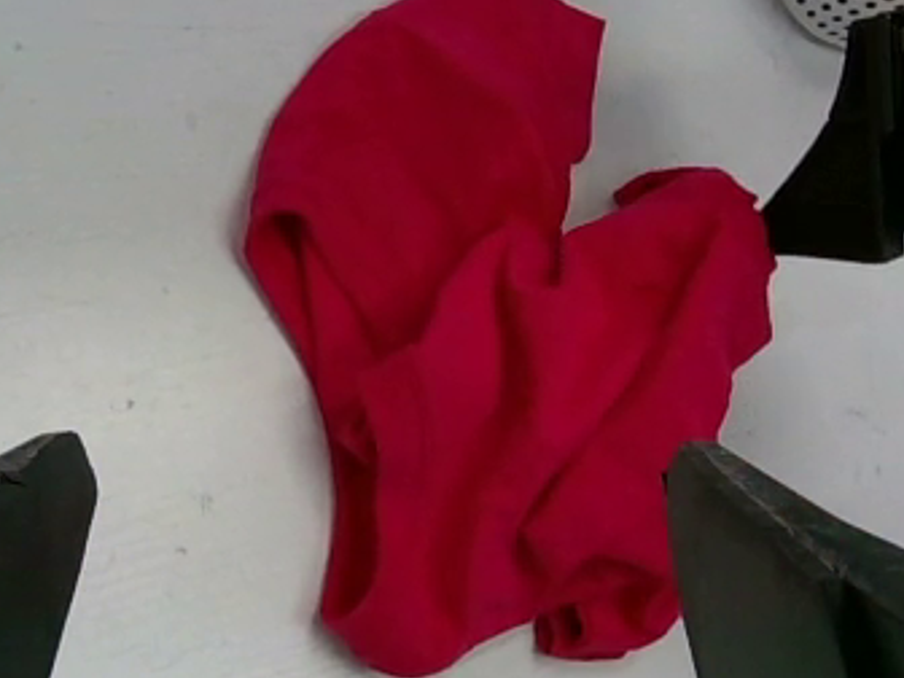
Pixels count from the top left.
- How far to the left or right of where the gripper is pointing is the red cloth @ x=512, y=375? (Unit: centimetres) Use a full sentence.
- Compared with the fingertips, the red cloth @ x=512, y=375 sits off to the side by 4.5 centimetres right.
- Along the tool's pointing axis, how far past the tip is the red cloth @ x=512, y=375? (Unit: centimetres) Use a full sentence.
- The along-axis distance from the fingertips to the red cloth @ x=512, y=375 works out to 17.7 centimetres.
